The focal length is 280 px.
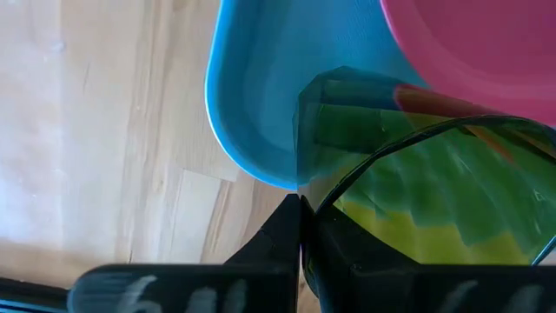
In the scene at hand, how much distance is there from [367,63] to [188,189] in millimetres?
168

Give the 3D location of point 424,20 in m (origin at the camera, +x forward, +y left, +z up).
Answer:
(0.169, -0.088, 0.084)

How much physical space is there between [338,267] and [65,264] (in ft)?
0.998

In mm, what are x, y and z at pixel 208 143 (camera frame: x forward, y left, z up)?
(215, 54, 12)

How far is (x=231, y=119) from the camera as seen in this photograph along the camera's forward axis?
19.2 cm

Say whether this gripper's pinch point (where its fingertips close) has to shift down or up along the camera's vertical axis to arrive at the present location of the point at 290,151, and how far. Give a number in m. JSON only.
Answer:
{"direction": "up", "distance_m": 0.025}

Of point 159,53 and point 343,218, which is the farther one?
point 159,53

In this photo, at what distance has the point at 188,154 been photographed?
21.9cm

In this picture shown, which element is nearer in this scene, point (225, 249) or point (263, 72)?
point (263, 72)

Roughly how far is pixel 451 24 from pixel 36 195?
0.333 meters

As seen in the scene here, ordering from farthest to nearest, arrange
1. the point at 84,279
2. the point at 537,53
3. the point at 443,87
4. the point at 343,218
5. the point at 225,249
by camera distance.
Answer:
the point at 225,249 → the point at 537,53 → the point at 443,87 → the point at 343,218 → the point at 84,279

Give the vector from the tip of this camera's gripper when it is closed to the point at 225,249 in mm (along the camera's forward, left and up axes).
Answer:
(155, 62, -66)

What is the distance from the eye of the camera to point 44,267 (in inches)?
10.44

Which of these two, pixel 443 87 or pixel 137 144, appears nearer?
pixel 443 87

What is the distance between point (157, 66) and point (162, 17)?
0.101 ft

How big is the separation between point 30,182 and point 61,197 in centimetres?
2.4

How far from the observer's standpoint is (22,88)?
191 millimetres

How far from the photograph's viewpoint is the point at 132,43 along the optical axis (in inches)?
7.16

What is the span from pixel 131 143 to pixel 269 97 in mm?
111

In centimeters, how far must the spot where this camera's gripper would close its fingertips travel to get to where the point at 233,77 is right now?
11.1

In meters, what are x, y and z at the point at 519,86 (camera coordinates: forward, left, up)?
(0.189, -0.163, 0.049)

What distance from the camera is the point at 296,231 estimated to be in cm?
7.4

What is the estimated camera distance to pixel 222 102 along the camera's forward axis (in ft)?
0.601

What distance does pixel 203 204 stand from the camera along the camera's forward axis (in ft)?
0.791

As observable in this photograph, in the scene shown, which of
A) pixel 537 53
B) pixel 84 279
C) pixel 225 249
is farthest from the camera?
pixel 225 249

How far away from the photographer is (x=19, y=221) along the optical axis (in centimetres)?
24.0

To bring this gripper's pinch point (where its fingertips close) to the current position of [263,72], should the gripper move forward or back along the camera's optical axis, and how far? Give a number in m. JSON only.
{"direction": "forward", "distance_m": 0.082}
